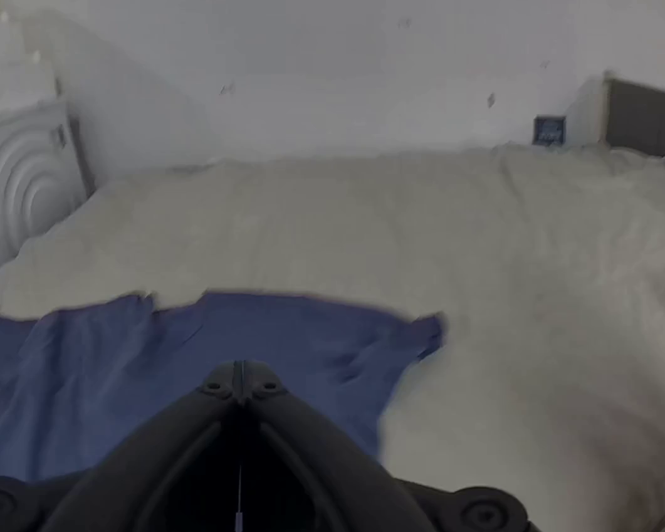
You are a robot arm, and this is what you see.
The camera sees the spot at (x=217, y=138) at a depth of 116 centimeters.
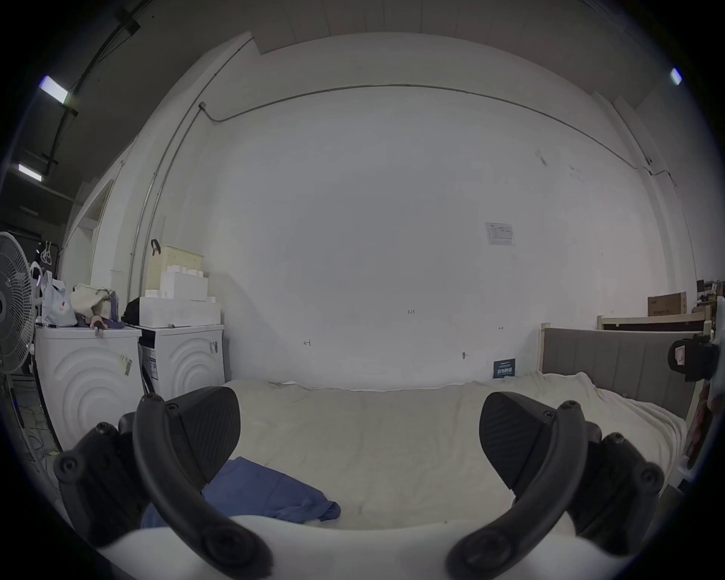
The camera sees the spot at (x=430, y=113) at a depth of 142 centimeters.
